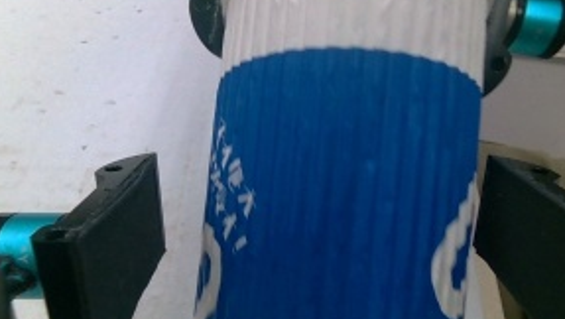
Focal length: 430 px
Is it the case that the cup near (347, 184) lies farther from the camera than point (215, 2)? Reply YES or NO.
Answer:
NO.
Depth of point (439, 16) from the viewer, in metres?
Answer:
I'd say 0.079 metres.
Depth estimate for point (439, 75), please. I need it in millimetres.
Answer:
The depth is 77 millimetres.
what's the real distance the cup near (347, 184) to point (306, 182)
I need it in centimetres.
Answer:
Looks like 0.7 centimetres.
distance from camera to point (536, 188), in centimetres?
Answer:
About 8.4 centimetres.
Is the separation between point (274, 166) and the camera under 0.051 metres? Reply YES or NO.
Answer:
NO.
